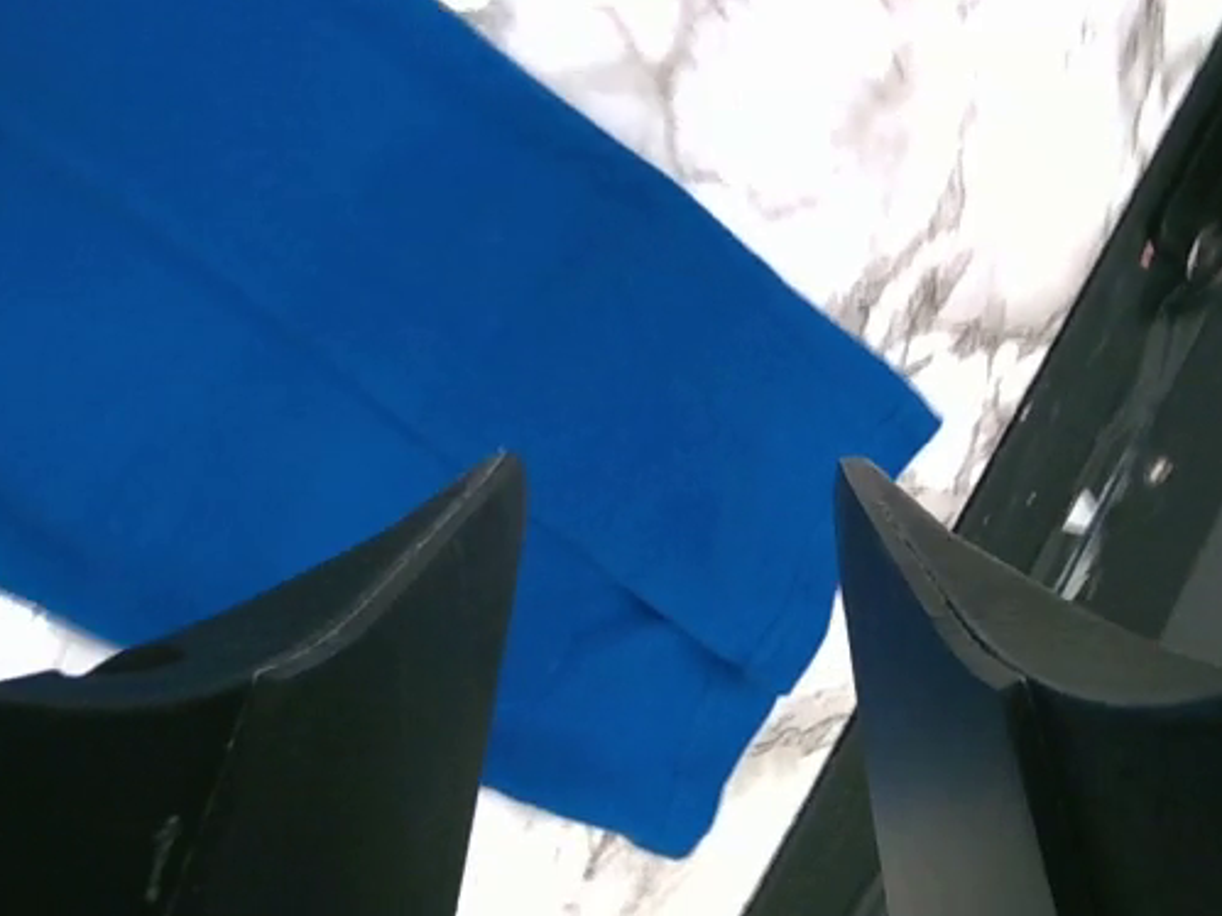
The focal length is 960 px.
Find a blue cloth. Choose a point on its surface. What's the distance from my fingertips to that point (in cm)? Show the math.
Where the fingertips would meet: at (677, 478), depth: about 14.9 cm
Blue cloth: at (280, 258), depth: about 29.0 cm
Ahead = object depth - fingertip depth = 29.0 - 14.9 = 14.1 cm
Right of the fingertips: about -12.7 cm
Down from the fingertips: about -4.9 cm
Distance = sqrt(ahead^2 + right^2 + down^2) = sqrt(14.1^2 + (-12.7)^2 + (-4.9)^2) = 19.6 cm
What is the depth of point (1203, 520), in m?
0.44
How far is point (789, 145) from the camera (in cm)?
35.8
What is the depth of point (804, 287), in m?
0.36
